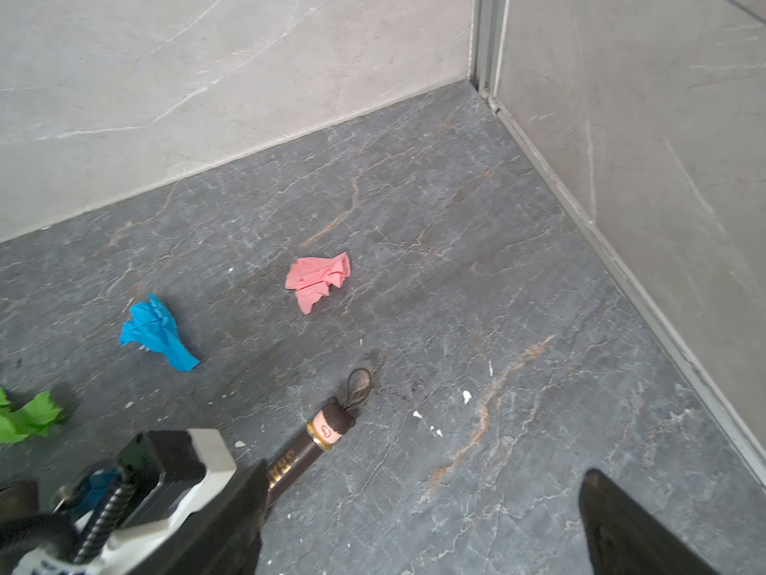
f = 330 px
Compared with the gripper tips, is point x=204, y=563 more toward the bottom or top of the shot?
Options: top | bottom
bottom
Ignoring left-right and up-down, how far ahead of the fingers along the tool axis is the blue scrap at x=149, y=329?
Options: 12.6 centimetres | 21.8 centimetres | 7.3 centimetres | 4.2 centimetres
21.8 centimetres
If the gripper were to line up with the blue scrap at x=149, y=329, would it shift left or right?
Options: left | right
left
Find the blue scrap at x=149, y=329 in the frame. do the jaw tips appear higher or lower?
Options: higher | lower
lower
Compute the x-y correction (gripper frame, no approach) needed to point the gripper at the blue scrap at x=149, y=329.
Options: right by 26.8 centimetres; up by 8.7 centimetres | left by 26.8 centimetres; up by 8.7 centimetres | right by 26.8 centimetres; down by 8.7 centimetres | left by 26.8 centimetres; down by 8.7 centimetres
left by 26.8 centimetres; down by 8.7 centimetres
